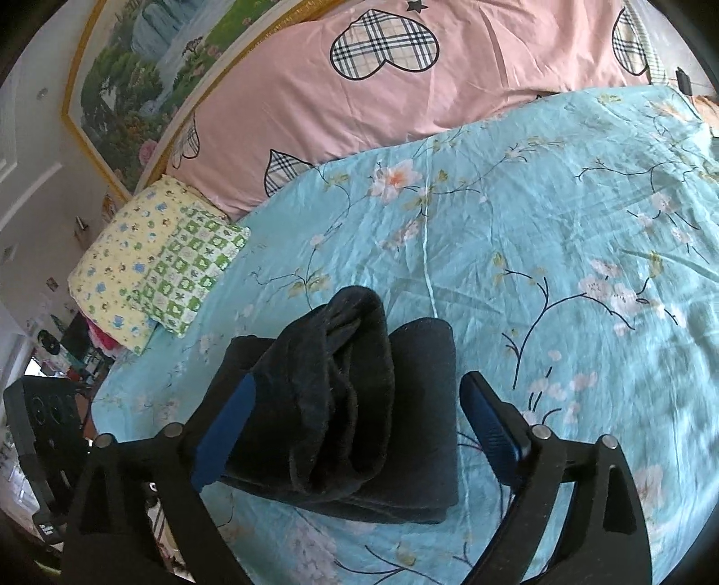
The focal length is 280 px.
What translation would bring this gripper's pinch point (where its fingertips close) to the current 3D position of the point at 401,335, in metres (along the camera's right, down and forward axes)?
(0.027, -0.012, 0.045)

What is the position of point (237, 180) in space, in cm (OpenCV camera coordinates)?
(-32.1, -31.2, 65.2)

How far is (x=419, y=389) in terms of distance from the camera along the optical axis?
14.3cm

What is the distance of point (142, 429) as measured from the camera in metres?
0.395

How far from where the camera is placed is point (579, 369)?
0.121 meters

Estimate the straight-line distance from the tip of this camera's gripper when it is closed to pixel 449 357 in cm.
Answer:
6.3

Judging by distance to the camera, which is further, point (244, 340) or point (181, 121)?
point (181, 121)

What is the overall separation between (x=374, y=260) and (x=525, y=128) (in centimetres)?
32.6

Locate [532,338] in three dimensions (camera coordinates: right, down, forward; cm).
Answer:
(11.7, 2.8, 15.7)

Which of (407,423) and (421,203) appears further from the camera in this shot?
(421,203)

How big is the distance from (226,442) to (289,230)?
533mm

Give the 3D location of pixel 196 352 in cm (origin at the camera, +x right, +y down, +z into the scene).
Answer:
(-31.3, 10.9, 46.8)

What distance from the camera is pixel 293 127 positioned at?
514mm

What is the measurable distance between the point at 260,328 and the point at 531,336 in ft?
1.139

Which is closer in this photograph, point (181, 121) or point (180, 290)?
point (180, 290)

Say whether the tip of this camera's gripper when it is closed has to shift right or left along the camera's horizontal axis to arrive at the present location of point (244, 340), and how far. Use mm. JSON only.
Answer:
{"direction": "left", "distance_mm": 121}

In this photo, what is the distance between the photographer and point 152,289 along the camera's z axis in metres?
0.573

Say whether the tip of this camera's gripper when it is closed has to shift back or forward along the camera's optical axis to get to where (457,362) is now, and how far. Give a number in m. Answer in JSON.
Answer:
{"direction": "forward", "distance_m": 0.054}

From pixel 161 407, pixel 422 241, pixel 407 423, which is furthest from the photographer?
pixel 161 407

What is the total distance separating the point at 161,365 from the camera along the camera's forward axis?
522 millimetres

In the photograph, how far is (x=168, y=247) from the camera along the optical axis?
2.038 ft

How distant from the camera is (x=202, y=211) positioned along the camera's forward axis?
2.254ft

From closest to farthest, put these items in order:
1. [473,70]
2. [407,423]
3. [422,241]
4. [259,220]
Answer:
[407,423]
[422,241]
[473,70]
[259,220]

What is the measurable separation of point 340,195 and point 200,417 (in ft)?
1.636

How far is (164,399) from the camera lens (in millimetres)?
419

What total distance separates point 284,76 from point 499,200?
0.492 metres

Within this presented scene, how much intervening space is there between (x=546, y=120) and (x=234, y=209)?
797mm
